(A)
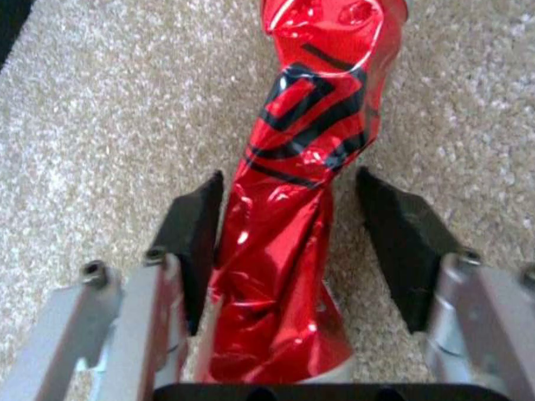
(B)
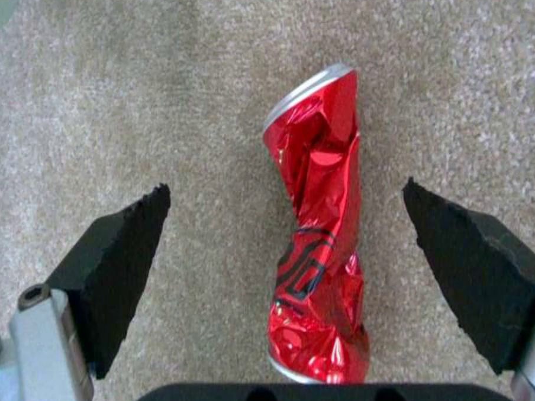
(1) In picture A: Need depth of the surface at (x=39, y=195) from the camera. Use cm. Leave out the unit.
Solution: 20.0
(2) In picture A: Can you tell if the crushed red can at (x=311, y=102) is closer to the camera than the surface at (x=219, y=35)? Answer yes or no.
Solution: yes
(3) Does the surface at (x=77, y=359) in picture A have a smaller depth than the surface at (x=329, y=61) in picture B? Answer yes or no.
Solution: yes
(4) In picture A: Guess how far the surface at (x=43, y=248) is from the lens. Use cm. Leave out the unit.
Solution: 19.3
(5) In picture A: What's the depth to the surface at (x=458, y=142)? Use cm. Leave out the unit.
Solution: 11.5
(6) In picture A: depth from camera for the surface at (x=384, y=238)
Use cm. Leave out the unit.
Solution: 10.2
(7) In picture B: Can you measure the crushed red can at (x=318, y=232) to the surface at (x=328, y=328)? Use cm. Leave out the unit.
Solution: 3.4
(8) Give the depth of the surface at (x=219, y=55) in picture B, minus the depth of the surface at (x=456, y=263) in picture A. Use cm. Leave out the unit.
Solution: 13.0
